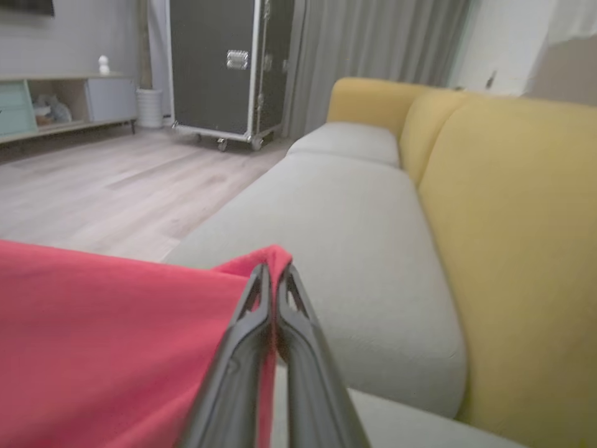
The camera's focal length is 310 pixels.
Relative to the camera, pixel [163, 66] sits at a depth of 3.3m.
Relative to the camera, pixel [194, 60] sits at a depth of 2.3m.
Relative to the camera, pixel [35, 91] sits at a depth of 2.1m.
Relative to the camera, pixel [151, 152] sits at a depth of 2.3m.
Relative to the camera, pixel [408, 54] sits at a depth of 3.0m.
